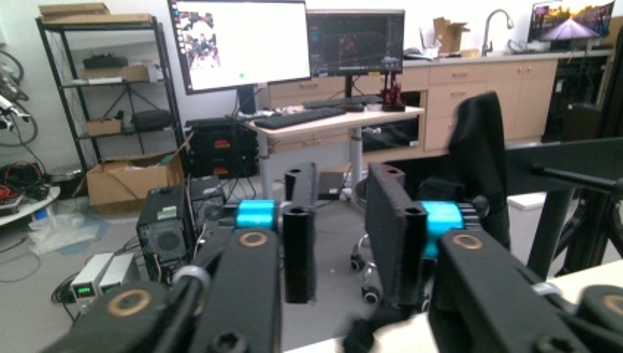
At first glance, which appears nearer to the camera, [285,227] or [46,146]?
[285,227]

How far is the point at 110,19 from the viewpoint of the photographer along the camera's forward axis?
2.107 metres

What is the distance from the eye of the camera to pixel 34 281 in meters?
1.509

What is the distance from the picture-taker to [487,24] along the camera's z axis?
3017mm

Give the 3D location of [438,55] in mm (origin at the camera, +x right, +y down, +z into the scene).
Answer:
(1127, -1079, 2823)

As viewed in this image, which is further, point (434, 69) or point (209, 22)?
point (434, 69)

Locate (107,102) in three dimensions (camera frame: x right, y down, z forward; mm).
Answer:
(-1645, -600, 2557)

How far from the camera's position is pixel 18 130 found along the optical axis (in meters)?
2.353

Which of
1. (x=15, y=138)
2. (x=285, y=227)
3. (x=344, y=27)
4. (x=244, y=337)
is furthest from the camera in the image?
(x=15, y=138)

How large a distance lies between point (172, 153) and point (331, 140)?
3.909 ft

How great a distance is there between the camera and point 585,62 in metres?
2.993

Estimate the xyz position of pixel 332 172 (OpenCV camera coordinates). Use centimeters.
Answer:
(16.3, -3.0, 248.1)

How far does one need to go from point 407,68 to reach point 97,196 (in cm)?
236.6

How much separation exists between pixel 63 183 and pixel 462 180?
2.910 meters

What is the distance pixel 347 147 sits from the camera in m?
1.903

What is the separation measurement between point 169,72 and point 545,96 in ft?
10.845

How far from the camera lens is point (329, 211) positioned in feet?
6.951

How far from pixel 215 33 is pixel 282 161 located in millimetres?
683

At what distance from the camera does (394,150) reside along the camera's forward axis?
266.8 cm

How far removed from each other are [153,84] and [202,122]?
22.88 inches

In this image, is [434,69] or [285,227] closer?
[285,227]

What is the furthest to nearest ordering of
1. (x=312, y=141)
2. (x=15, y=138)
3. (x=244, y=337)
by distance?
(x=15, y=138), (x=312, y=141), (x=244, y=337)

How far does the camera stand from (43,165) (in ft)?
8.161
